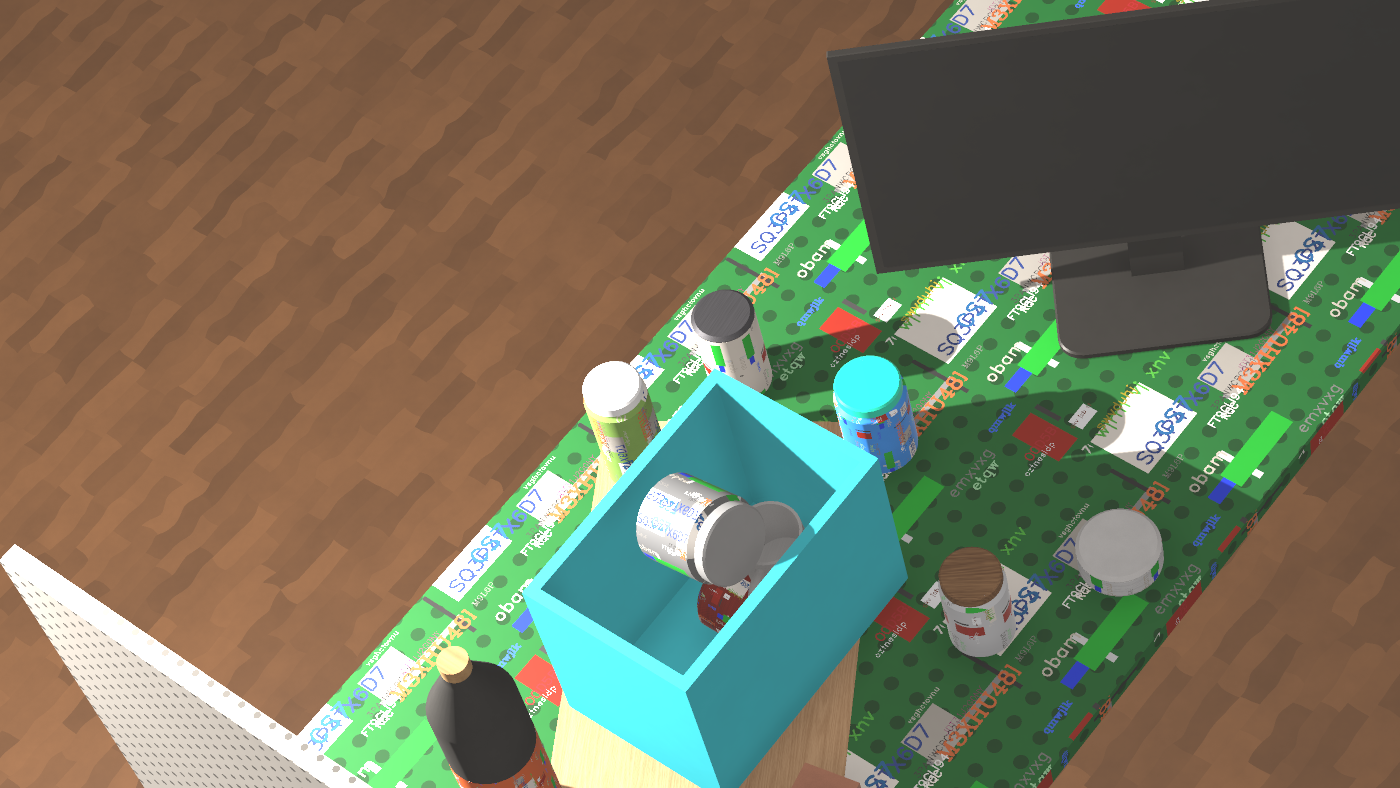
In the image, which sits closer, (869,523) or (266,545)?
(869,523)

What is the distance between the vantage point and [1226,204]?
363.5cm

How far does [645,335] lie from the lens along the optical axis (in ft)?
16.393

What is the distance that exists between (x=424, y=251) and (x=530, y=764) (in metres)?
1.861

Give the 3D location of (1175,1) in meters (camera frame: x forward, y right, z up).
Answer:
(3.957, 0.521, 0.430)

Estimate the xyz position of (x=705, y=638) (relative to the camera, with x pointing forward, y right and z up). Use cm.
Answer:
(360.1, 0.5, -24.4)

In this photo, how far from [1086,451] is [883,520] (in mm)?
271

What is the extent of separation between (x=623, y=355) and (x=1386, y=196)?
5.172 ft

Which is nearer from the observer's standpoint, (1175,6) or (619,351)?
(1175,6)

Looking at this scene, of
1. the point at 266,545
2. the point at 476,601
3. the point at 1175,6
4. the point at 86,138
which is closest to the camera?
the point at 1175,6

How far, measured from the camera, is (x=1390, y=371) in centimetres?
474.9

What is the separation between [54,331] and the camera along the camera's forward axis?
204.20 inches

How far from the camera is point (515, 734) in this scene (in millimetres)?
3337

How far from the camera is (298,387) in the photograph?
16.576 ft

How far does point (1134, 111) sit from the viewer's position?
3.510m

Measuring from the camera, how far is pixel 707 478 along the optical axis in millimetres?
3579

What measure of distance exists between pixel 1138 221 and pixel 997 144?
199 millimetres
